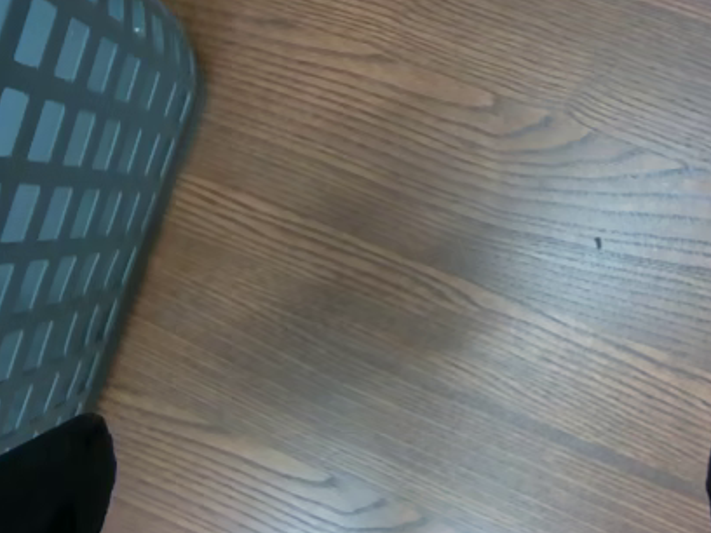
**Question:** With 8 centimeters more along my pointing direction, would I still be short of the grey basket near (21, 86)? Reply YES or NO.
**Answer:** YES

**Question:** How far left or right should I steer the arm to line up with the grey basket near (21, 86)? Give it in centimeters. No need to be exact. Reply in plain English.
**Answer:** The TCP must translate sideways to align with the grey basket near (21, 86), by 15 centimeters left.

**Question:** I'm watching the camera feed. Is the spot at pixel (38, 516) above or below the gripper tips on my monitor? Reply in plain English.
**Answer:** The spot at pixel (38, 516) appears below the gripper tips in the shot.

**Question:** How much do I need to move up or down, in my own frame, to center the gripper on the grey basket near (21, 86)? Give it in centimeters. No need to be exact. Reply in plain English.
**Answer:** For the arm to point straight at the grey basket near (21, 86), its up/down shift in the gripper's own frame is 3 centimeters up.

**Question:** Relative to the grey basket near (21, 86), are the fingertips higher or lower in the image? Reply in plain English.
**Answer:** In the image, the fingertips appear lower than the grey basket near (21, 86).

